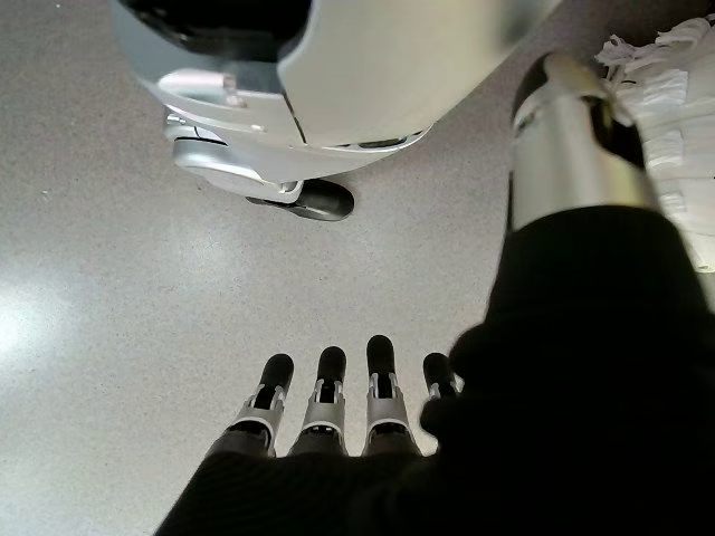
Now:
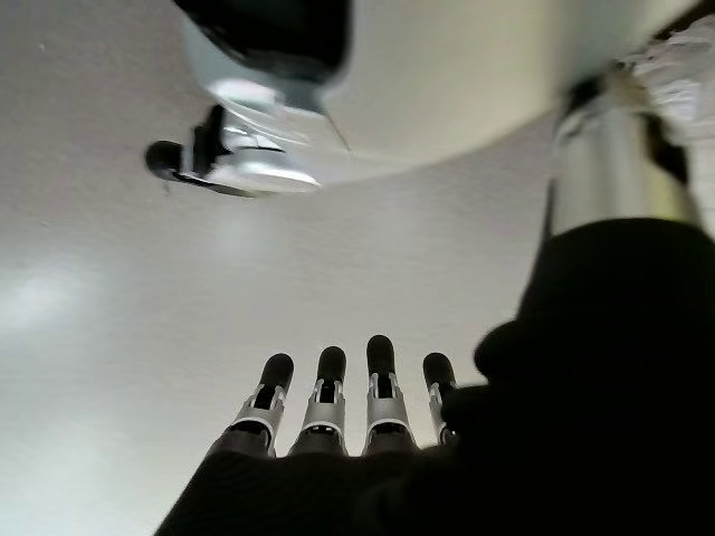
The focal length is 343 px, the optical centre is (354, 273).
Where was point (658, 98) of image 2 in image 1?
[650, 86]
